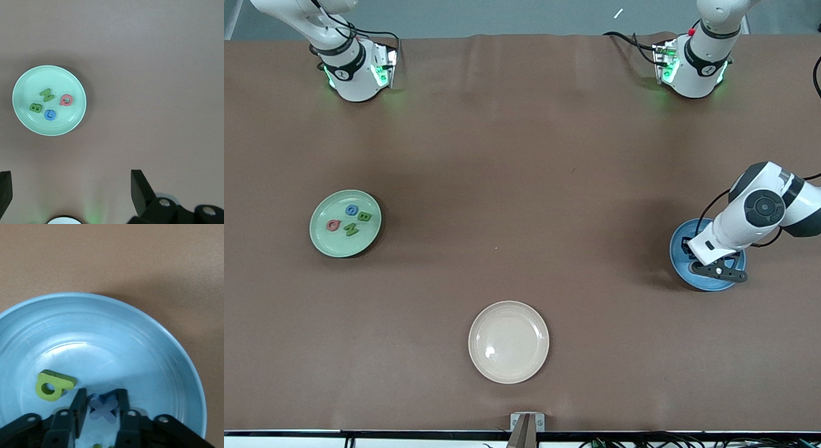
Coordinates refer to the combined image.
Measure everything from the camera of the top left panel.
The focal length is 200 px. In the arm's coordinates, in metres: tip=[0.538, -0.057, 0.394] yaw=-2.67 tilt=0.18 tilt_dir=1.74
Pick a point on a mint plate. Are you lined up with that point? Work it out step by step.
Mint plate: pixel (28, 86)
Spot straight below the gripper: (86, 80)
Offset right in the image ≈ -0.160 m
Offset up in the image ≈ -0.016 m
Image right, in the arm's axes = (cos(yaw), sin(yaw)) = (cos(-2.67), sin(-2.67)) = (-0.891, -0.454)
Image up, in the arm's axes = (-sin(yaw), cos(yaw)) = (0.454, -0.891)
Move = offset right · image right + offset up · image up = -0.160 · (-0.891, -0.454) + (-0.016) · (0.454, -0.891) = (0.135, 0.087) m
New position = tip + move = (0.538, -0.057) + (0.135, 0.087) = (0.673, 0.030) m
Distance to move = √(0.135² + 0.087²) = 0.161 m
Lined up (within 0.02 m)? 0.161 ≥ 0.02, so no
